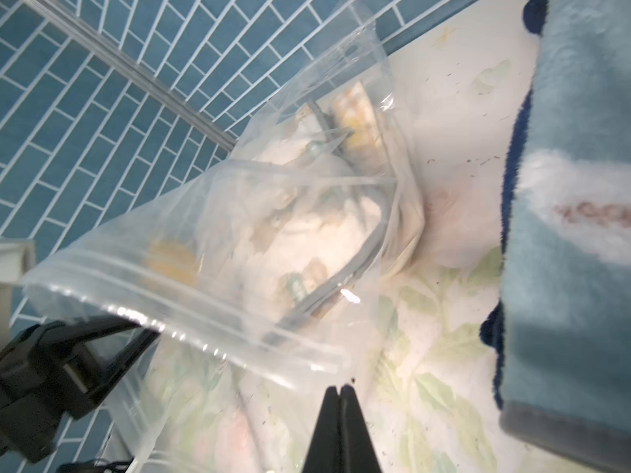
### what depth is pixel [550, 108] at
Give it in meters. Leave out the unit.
0.136

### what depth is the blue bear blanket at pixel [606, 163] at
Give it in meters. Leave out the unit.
0.112

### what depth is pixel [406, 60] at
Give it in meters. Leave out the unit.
0.428

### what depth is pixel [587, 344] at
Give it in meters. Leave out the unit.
0.088

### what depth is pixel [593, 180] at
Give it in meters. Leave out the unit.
0.111

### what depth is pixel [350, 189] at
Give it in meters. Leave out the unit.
0.267

